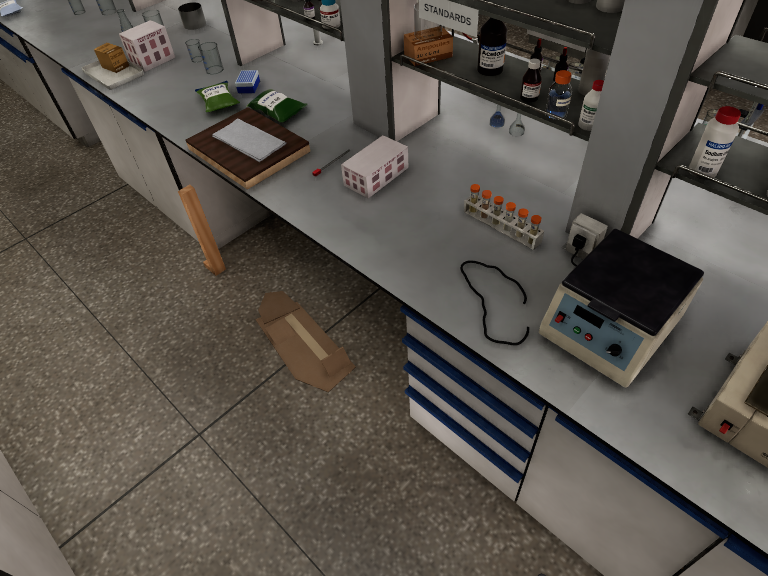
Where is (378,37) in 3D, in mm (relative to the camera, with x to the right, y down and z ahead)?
(-20, -911, 2021)

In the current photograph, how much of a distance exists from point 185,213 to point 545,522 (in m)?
2.302

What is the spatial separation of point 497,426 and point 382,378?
2.802 ft

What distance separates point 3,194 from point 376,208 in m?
3.016

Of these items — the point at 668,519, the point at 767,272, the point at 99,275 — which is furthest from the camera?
the point at 99,275

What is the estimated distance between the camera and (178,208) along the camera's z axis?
3.045 m

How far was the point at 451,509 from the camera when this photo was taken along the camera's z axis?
218.8cm

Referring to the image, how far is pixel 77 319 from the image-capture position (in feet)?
9.658

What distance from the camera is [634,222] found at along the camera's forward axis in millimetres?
1729

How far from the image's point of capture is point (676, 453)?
4.544 feet

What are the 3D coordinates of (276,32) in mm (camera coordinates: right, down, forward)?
(-562, -1336, 2906)

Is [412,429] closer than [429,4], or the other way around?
[429,4]

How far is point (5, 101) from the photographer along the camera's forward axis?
14.864 ft

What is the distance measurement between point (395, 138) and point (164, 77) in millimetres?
1340

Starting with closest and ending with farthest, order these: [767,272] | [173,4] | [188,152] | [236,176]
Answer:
[767,272] < [236,176] < [188,152] < [173,4]

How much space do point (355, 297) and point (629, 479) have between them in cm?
173.3

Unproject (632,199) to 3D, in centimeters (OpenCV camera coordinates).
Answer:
(74.1, -26.4, 165.6)

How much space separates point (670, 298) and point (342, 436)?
4.852 feet

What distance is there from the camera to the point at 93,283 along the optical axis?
3112 mm

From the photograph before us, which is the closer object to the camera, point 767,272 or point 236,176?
point 767,272

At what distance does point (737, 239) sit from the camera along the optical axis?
1.856 meters

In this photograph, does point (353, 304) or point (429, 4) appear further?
point (353, 304)

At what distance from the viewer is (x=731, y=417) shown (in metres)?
1.325
